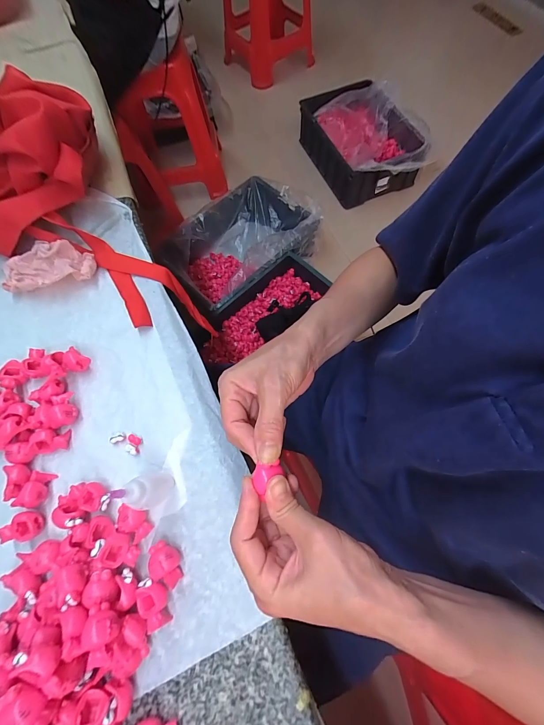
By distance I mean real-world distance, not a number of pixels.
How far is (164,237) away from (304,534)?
1040mm

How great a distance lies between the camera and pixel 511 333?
0.18 m

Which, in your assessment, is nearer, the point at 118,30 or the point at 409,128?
the point at 118,30

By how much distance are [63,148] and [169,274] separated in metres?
0.18

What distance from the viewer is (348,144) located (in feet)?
4.05

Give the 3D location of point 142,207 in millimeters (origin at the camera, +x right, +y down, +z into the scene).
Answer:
(-412, -495, 985)

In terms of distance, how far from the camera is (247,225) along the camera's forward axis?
4.050 ft

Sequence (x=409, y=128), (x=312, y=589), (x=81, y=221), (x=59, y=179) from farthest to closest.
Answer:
1. (x=409, y=128)
2. (x=81, y=221)
3. (x=59, y=179)
4. (x=312, y=589)

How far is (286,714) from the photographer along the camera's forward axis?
0.24 meters

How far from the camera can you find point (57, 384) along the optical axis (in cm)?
32.5

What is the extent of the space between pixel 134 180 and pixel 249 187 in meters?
0.39

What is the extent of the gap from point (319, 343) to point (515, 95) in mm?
214

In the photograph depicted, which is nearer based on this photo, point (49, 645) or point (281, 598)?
point (281, 598)

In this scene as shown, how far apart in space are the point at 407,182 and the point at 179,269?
39.17 inches

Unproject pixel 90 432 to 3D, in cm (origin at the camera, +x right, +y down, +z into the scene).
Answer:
(-18.8, 7.2, 31.9)

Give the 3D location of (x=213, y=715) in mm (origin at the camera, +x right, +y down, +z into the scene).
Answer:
(-46, 274, 239)

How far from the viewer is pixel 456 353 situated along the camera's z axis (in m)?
0.21

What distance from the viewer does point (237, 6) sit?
117.1cm

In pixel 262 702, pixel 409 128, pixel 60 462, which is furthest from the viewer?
pixel 409 128

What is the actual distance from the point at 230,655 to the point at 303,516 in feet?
0.51

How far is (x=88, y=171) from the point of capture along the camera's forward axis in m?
0.43

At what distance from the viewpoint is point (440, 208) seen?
268 millimetres
